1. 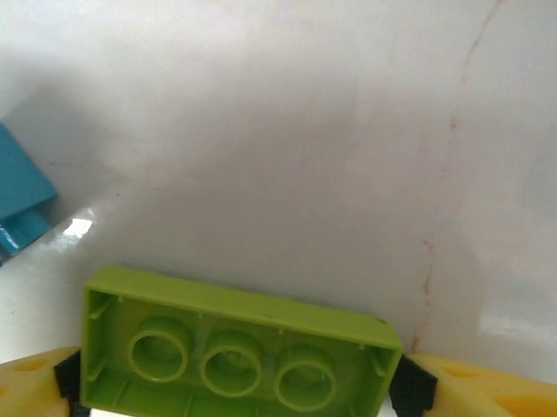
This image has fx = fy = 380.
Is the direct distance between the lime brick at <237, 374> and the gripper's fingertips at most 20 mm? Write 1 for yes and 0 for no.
1
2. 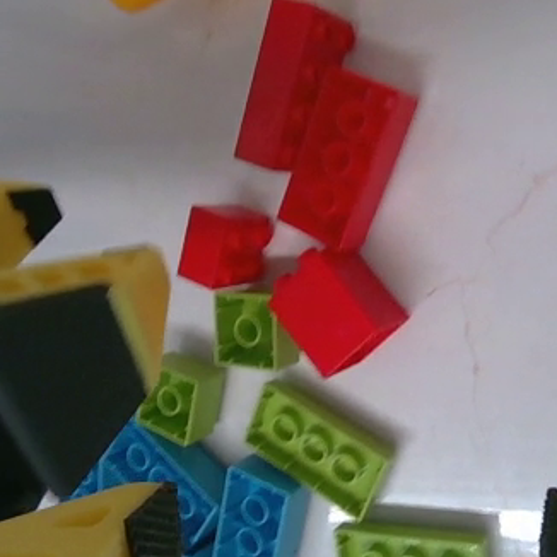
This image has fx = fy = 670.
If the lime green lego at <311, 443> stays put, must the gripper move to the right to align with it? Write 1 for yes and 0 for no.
0
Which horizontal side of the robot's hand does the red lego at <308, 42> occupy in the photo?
left
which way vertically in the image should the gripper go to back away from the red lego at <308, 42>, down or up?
down
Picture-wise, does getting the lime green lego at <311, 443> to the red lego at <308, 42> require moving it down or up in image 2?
up
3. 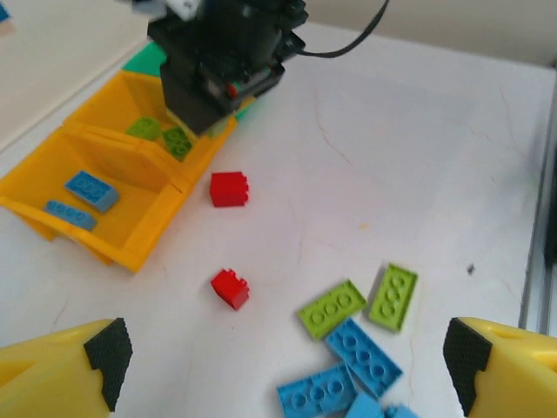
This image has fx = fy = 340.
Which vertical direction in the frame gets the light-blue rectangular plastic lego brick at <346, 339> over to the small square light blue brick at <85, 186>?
up
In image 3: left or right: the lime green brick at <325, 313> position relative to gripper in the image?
right
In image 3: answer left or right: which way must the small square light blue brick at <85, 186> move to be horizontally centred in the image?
right
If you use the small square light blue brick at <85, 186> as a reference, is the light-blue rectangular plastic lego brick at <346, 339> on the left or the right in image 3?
right
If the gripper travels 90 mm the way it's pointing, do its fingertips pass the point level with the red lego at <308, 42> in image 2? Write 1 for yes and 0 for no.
0
